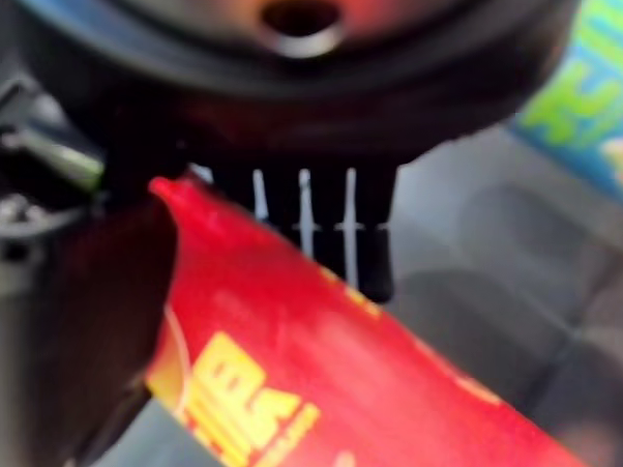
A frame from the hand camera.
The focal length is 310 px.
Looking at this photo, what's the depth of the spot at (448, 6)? It's about 4.5 cm away.
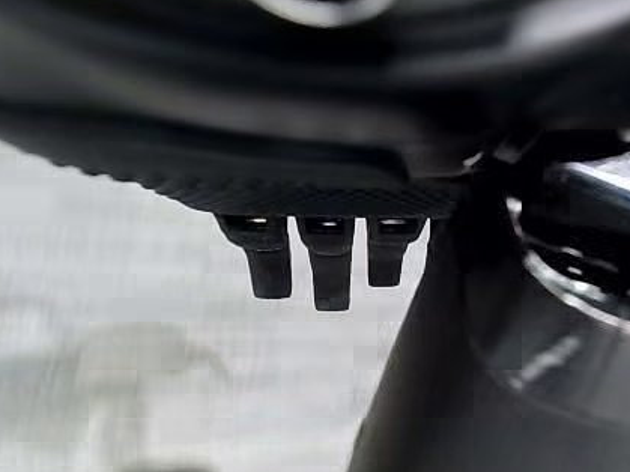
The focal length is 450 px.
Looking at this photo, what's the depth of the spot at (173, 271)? It's about 61.9 cm away.
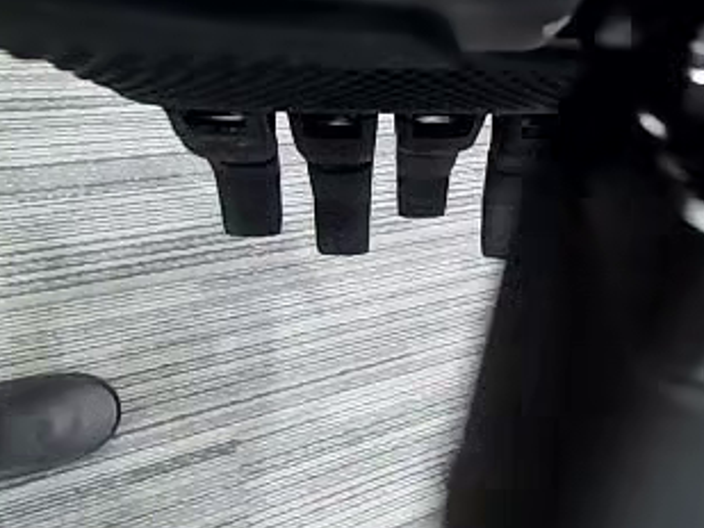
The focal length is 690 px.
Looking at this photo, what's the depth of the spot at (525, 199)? It's about 8.2 cm away.
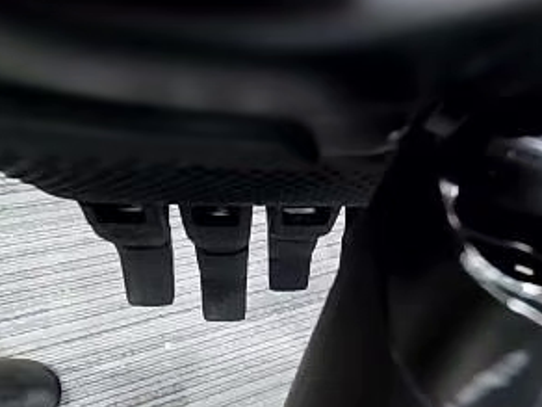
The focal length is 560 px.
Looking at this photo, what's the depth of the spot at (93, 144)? It's about 7.1 cm away.
